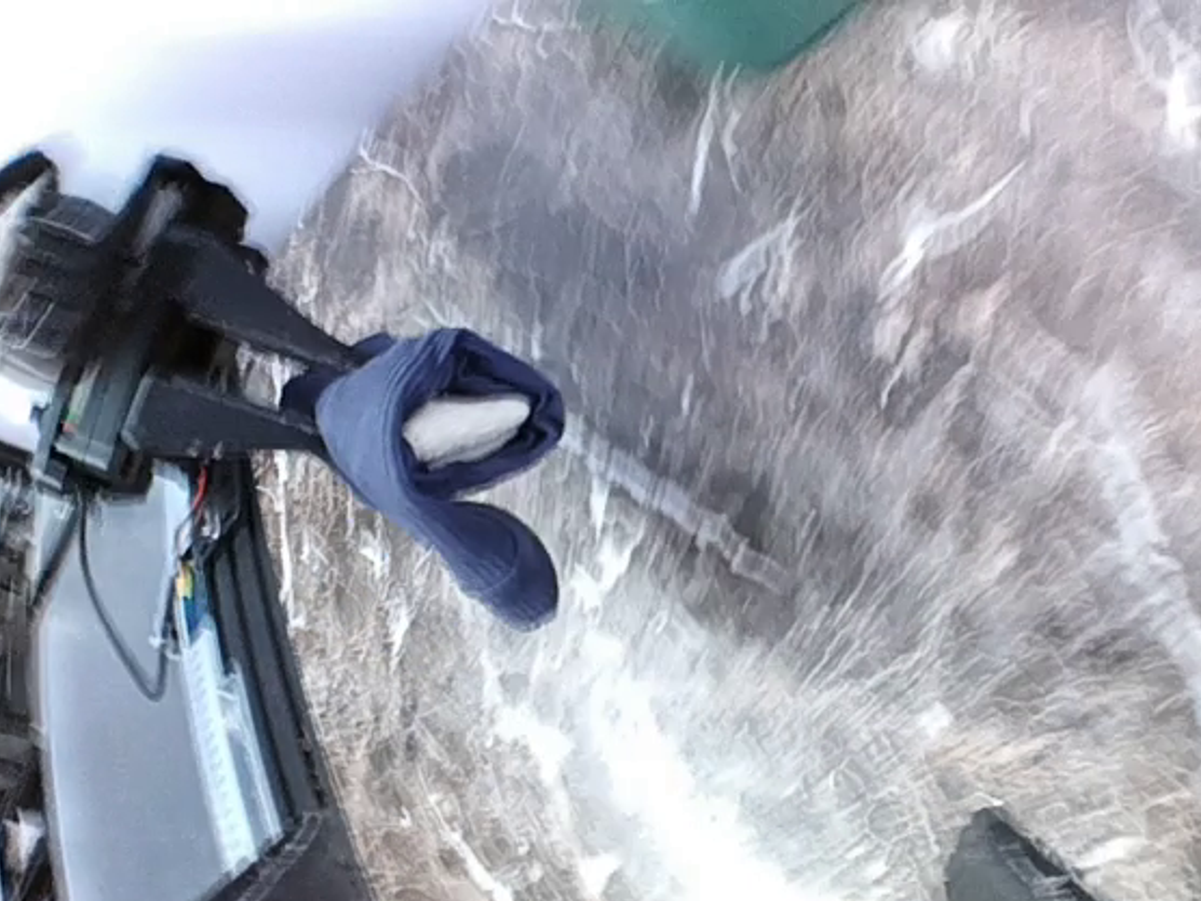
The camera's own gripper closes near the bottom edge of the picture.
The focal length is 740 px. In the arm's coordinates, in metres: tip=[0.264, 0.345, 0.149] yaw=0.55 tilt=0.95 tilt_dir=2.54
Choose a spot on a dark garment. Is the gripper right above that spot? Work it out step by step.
Dark garment: pixel (495, 556)
Where the gripper would land: (878, 838)
Error right in the picture ≈ -0.069 m
Error up in the picture ≈ 0.075 m
Picture right, in the arm's axes = (cos(yaw), sin(yaw)) = (cos(0.55), sin(0.55)) = (0.853, 0.523)
Picture up, in the arm's axes = (-sin(yaw), cos(yaw)) = (-0.523, 0.853)
Move = error right × picture right + error up × picture up = -0.069 × (0.853, 0.523) + 0.075 × (-0.523, 0.853) = (-0.098, 0.028) m
Goal = tip + move = (0.264, 0.345) + (-0.098, 0.028) = (0.166, 0.373) m
Length of the move = √((-0.098)² + 0.028²) = 0.102 m
Lined up (within 0.02 m)? 0.102 ≥ 0.02, so no
